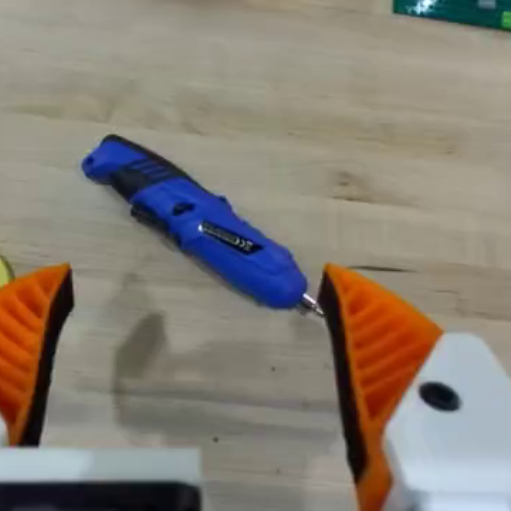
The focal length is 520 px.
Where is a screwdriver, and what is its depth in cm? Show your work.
Position in the image: (196, 224)
Opposite edges: (186, 253), (225, 199)
Span in the image = sqrt((225 - 186)**2 + (253 - 199)**2) = 67 px
Real span ~ 5.4 cm
Depth = focal length * real span / span in the image = 520 * 5.4 / 67 = 41.9 cm
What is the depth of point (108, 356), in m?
0.418
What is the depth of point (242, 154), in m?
0.463
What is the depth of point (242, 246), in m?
0.400
